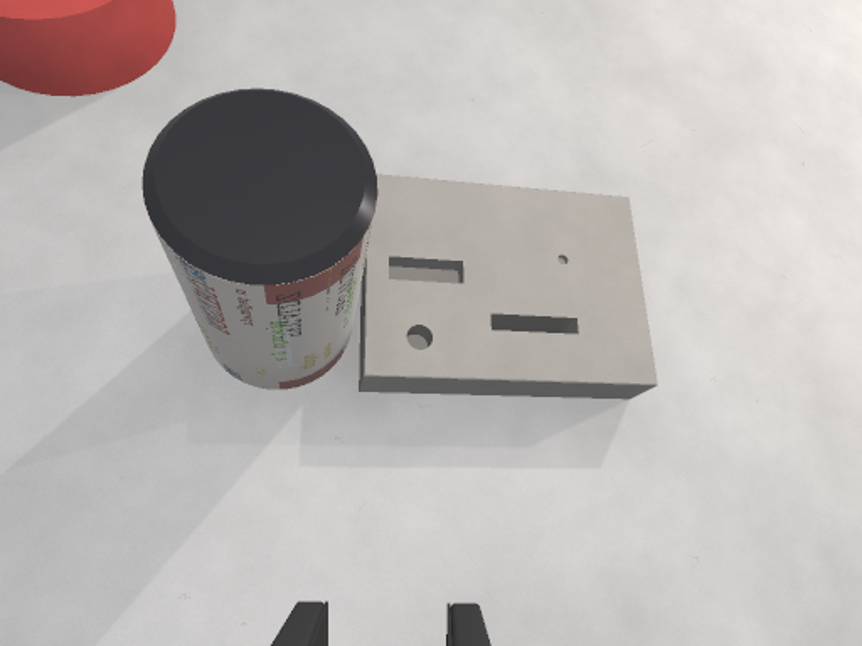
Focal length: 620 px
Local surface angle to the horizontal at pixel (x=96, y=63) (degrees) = 90
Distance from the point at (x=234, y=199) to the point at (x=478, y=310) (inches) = 5.3
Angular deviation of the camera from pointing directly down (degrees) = 23
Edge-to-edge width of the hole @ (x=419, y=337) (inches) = 0.5
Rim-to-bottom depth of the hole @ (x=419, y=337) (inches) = 0.5
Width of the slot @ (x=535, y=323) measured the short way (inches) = 0.3
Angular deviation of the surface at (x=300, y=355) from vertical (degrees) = 0
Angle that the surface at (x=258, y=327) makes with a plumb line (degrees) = 0
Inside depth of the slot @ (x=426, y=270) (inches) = 0.4
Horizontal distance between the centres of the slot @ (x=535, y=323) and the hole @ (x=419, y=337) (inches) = 2.1
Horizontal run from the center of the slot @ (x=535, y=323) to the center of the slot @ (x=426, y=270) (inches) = 2.2
